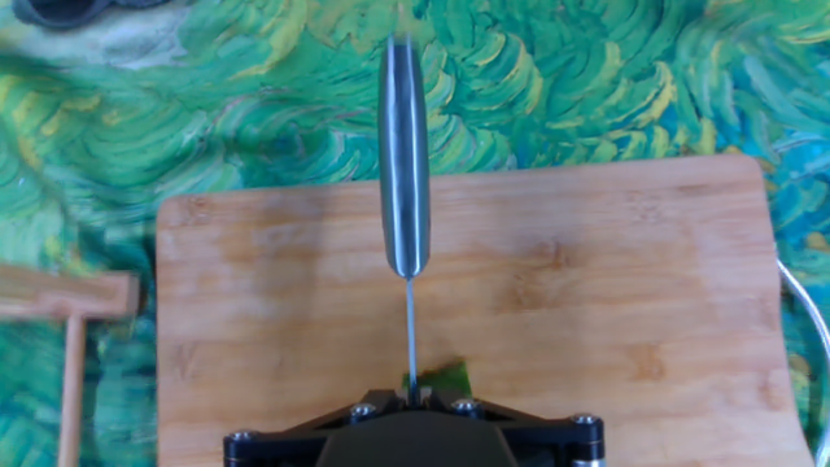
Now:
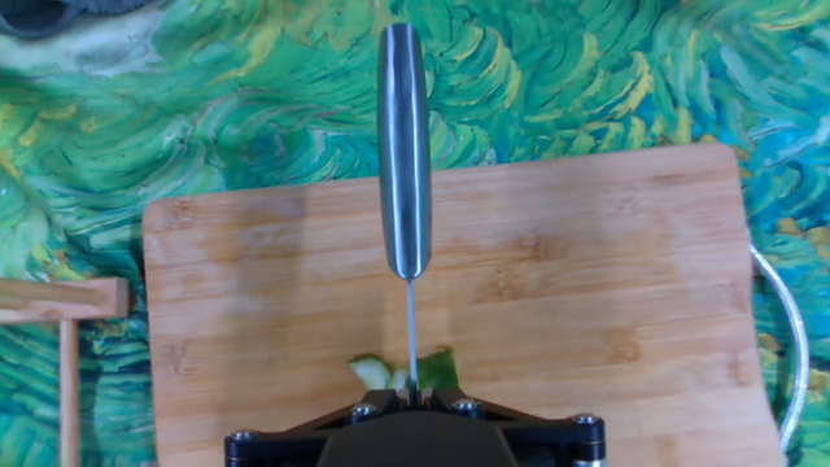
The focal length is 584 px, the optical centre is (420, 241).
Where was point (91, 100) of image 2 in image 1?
[114, 92]
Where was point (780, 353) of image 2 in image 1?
[811, 377]
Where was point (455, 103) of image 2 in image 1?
[476, 107]
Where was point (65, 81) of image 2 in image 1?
[91, 72]
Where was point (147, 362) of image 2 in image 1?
[152, 366]
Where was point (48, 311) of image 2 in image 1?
[58, 303]
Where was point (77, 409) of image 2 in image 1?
[79, 412]
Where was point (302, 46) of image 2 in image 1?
[325, 46]
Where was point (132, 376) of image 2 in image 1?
[136, 382]
